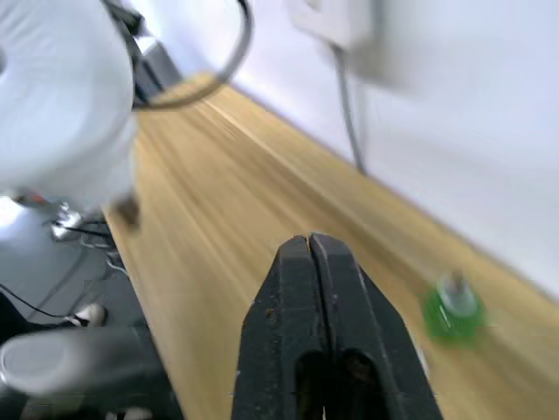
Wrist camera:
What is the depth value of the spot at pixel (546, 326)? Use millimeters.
269 mm
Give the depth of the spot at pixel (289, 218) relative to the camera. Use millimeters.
400 mm
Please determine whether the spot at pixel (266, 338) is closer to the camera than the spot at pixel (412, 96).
yes
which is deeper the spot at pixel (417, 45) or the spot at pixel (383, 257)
the spot at pixel (383, 257)
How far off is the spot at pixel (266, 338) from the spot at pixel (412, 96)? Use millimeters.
273 mm
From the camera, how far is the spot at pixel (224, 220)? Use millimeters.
419 mm
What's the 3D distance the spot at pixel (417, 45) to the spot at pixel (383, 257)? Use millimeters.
194 mm
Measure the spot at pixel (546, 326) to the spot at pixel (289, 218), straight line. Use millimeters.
255 mm
